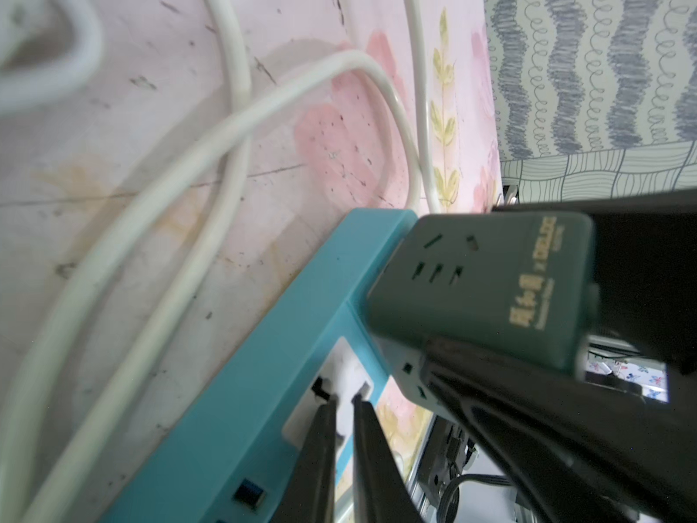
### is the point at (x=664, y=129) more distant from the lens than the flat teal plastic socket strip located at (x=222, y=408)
Yes.

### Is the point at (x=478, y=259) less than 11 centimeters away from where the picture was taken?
Yes.

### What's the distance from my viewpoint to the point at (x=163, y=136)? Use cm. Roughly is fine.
Close to 8 centimeters.

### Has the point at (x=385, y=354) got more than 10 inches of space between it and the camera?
No.

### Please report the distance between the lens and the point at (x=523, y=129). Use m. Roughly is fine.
It's 0.42 meters away.

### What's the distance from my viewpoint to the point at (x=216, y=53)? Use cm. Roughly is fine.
Maybe 9 centimeters.

